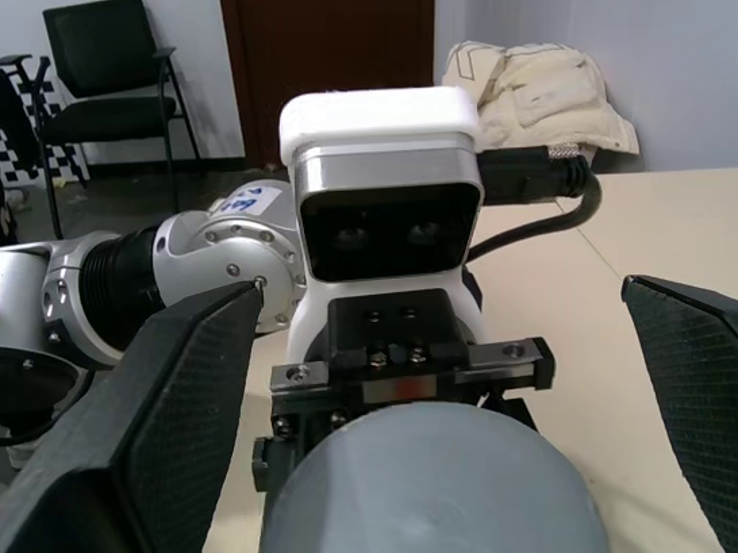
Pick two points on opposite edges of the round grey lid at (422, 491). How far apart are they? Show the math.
Physical span ≈ 5.0 cm
Endpoints: (281, 491), (587, 491)
Span in the image = 587 − 281 = 306 px
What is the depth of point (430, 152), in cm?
11.9
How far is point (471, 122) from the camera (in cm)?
12.1
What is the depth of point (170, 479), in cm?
6.4
